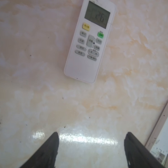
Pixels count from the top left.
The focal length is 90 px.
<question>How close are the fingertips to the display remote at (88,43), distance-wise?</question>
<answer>124 millimeters</answer>
